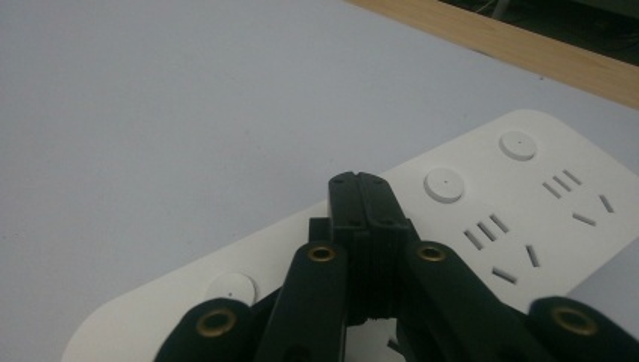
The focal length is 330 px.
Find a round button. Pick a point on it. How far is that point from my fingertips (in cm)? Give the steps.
Where the fingertips would meet: pixel (344, 199), depth: about 11.2 cm
Round button: pixel (442, 181), depth: about 12.2 cm
Forward = object depth - fingertip depth = 12.2 - 11.2 = 1.0 cm
Right of the fingertips: about 3.7 cm
Down from the fingertips: about -0.6 cm
Distance = sqrt(forward^2 + right^2 + down^2) = sqrt(1.0^2 + 3.7^2 + (-0.6)^2) = 3.9 cm
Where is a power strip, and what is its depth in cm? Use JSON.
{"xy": [516, 193], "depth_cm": 12.2}
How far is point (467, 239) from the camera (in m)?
0.11
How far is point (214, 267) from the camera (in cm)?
10.1
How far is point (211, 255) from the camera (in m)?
0.10
